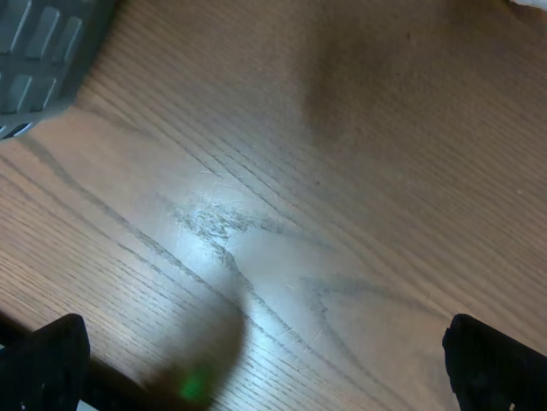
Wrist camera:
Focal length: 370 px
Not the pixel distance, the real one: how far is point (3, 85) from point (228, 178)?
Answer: 13.7 cm.
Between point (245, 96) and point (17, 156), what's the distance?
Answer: 17.8 cm.
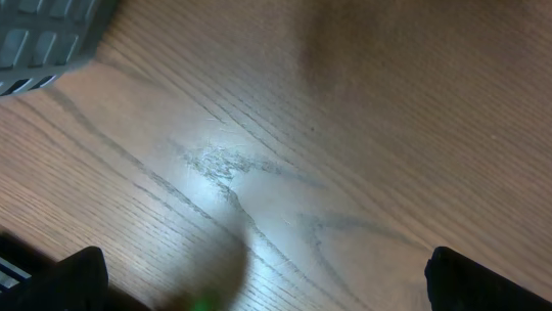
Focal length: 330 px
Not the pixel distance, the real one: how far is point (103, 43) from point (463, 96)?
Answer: 27.3 cm.
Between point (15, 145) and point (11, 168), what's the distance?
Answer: 2.2 cm.
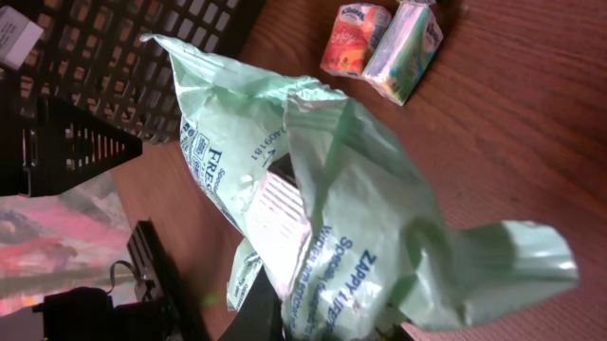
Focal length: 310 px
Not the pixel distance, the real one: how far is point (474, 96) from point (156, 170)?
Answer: 55.3 cm.
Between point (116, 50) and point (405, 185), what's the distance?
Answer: 42.6 cm.
